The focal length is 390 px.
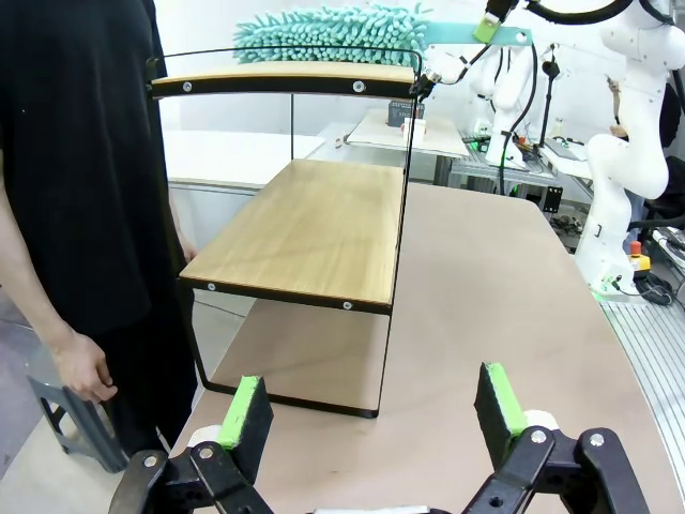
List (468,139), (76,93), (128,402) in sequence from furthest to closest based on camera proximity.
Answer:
(468,139) → (128,402) → (76,93)

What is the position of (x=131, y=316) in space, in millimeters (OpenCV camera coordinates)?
(-339, 85, 548)

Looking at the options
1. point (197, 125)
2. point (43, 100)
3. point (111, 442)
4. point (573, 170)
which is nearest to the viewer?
point (43, 100)

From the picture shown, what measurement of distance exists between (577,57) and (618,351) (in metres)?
3.312

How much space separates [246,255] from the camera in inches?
14.96

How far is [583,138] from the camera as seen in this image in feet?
9.652

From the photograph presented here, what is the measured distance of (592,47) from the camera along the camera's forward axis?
255.8cm

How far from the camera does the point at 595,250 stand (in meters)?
0.852

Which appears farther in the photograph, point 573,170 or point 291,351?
point 573,170

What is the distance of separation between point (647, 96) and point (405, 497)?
926 millimetres

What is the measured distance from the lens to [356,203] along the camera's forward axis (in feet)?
1.672

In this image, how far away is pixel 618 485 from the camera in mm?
63

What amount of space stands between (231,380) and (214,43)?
6.852 feet

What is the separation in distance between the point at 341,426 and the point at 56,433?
125.4cm

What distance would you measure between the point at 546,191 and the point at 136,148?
1.899m

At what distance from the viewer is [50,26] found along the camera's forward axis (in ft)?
1.008

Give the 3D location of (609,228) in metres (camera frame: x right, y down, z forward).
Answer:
(0.662, -0.086, 0.811)

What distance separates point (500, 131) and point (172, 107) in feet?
5.358

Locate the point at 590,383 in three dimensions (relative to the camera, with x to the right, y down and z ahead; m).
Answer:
(0.341, 0.168, 0.446)

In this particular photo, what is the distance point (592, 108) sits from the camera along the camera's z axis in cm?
280.7

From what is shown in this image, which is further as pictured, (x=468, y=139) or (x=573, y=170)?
(x=468, y=139)

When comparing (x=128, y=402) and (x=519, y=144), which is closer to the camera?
(x=128, y=402)

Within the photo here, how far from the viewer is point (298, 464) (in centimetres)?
35.2
